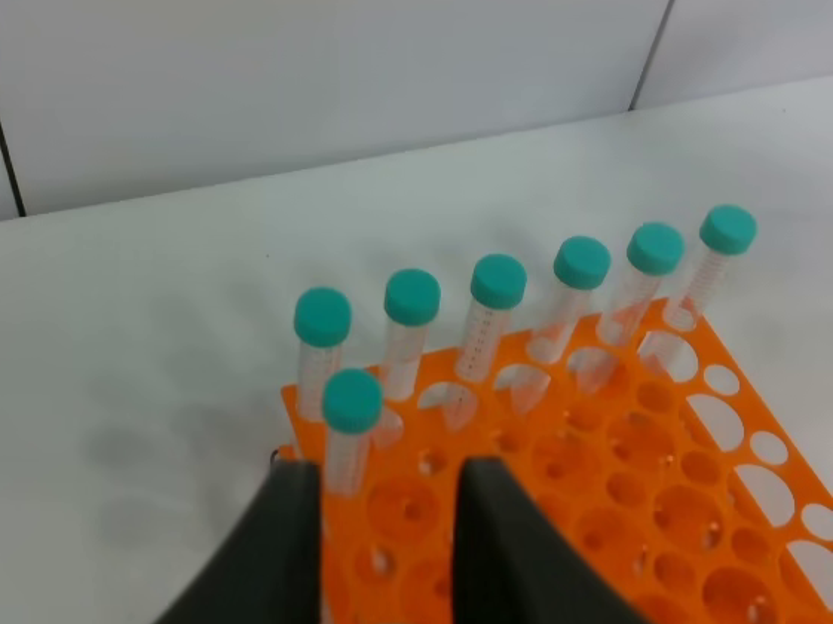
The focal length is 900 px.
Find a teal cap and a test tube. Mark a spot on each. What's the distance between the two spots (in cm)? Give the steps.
Teal cap: at (729, 231), depth ≈ 37.6 cm
Test tube: at (322, 312), depth ≈ 32.6 cm
Gap across the image ≈ 16.9 cm
Depth gap = 37.6 − 32.6 = 5.0 cm
Total distance = √(gap across the image² + depth gap²) = √(16.9² + 5.0²) = 17.6 cm
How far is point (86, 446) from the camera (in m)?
0.415
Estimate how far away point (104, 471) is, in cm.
40.7
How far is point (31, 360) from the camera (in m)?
0.443
